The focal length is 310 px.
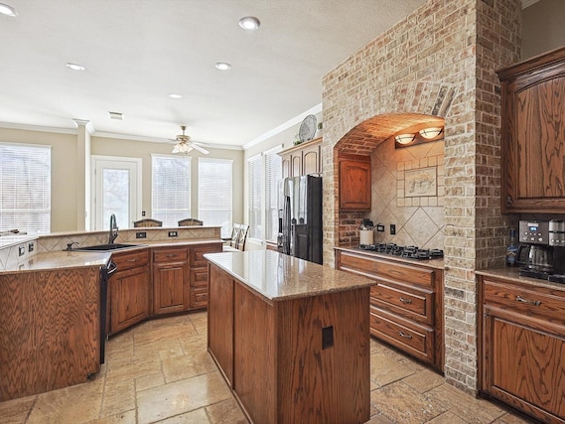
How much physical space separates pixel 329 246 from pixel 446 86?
207cm

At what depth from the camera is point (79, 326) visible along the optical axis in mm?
2474

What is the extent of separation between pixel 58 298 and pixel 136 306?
48.7 inches

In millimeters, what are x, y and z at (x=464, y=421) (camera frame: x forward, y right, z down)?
(1959, 1151, 1326)

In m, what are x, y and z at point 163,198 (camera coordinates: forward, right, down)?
(7.16, -2.69, -0.31)

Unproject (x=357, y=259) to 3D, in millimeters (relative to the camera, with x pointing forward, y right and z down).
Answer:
(3349, 813, 512)

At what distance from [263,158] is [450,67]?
4587mm

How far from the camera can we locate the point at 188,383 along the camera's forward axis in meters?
2.43

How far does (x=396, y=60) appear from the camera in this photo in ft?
9.49

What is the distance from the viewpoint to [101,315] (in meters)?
2.61

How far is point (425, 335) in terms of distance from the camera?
102 inches

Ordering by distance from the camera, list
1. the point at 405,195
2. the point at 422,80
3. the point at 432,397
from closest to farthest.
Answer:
the point at 432,397, the point at 422,80, the point at 405,195

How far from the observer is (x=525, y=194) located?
7.24 feet

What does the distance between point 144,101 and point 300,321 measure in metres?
4.35

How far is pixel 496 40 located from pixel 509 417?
266 centimetres

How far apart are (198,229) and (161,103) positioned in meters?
2.04

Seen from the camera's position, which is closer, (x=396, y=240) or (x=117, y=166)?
(x=396, y=240)

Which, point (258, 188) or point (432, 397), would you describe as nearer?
point (432, 397)

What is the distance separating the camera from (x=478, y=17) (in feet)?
7.38

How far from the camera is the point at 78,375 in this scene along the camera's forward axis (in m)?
2.46

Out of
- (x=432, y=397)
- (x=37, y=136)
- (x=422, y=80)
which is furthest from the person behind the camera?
(x=37, y=136)

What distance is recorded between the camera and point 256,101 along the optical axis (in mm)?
4673
